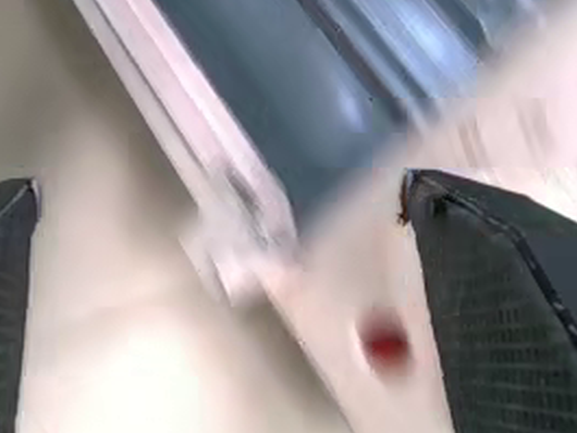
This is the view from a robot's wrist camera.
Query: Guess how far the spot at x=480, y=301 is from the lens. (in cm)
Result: 8.6cm or so.
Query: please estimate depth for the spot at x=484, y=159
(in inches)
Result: The depth is 7.7in.
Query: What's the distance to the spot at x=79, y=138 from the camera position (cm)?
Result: Close to 25.9cm.
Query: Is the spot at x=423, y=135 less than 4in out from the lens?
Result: Nope.
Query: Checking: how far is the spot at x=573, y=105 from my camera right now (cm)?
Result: Estimated at 18.2cm.
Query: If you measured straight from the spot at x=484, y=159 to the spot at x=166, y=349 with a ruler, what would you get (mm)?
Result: Around 94mm, point to point.
